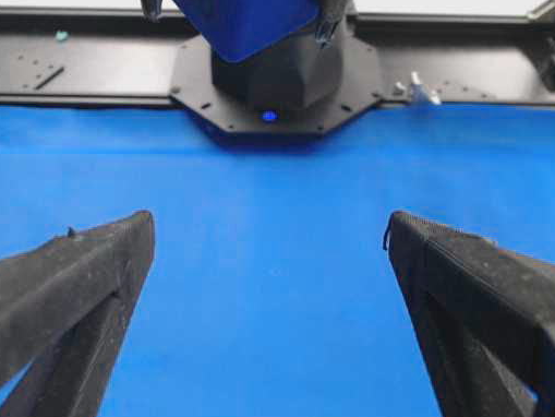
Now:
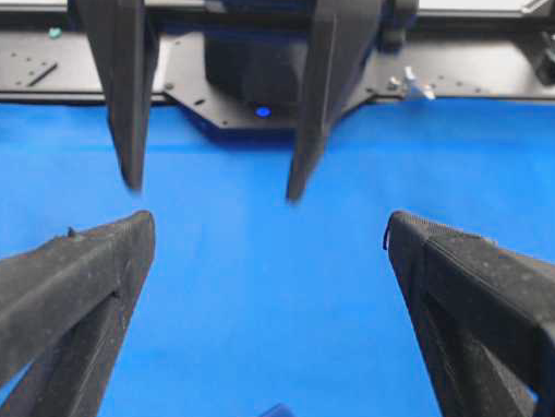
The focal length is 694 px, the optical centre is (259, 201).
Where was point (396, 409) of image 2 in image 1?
[402, 415]
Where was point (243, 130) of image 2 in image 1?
[249, 134]
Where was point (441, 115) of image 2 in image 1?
[447, 120]
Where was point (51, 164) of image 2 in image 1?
[58, 167]
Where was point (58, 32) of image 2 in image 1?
[65, 35]
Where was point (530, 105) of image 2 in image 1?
[536, 111]
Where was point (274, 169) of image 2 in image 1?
[278, 174]
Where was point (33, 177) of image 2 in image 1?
[39, 180]
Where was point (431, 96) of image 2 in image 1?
[437, 101]
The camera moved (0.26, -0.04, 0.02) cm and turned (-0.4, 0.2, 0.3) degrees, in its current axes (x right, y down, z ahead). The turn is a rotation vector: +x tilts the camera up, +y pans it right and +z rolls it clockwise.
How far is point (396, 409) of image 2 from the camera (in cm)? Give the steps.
Match in image 1: (402, 415)
Lens distortion: small
With the camera's turn undone = (402, 415) rotated by (0.4, -0.2, -0.3) degrees = (400, 409)
Shift in x = 400 − 396 = 4 px, too small to triangulate
Depth ≈ 43.6 cm
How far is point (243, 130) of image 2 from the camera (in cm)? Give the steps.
Match in image 1: (249, 134)
Lens distortion: small
With the camera's turn undone = (249, 134) rotated by (0.4, -0.2, -0.3) degrees = (246, 129)
Shift in x = 246 − 243 = 3 px, too small to triangulate
Depth ≈ 60.3 cm
